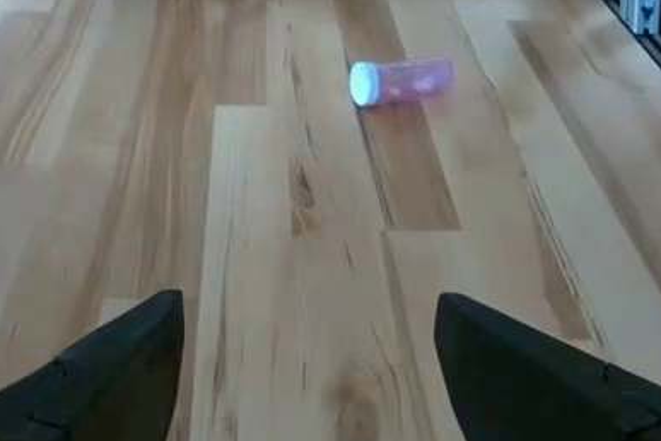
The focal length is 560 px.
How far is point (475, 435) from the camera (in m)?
0.091
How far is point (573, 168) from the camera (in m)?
0.318
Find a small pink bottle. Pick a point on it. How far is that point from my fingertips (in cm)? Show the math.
Where the fingertips would meet: at (321, 320), depth ≈ 11.0 cm
Small pink bottle: at (386, 82), depth ≈ 33.9 cm
Forward = object depth - fingertip depth = 33.9 - 11.0 = 22.9 cm
Right of the fingertips ≈ 6.1 cm
Down from the fingertips ≈ -10.5 cm
Distance = √(forward² + right² + down²) = √(22.9² + 6.1² + (-10.5)²) = 25.9 cm
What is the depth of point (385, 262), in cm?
27.0
